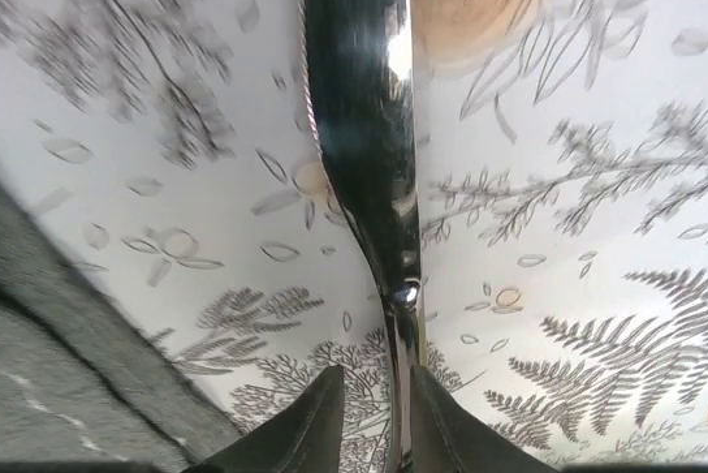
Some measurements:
<question>How far do the fingertips need to slide left or right to match up with the shiny metal utensil? Report lengths in meters. Use signs: + is right.</question>
<answer>-0.003</answer>
<question>you're the gripper. is the cloth seen at column 65, row 385 less than 0.06 metres from your fingertips? Answer yes or no.</question>
<answer>No.</answer>
<question>please estimate depth for the shiny metal utensil
Report lengths in meters.</question>
<answer>0.096</answer>
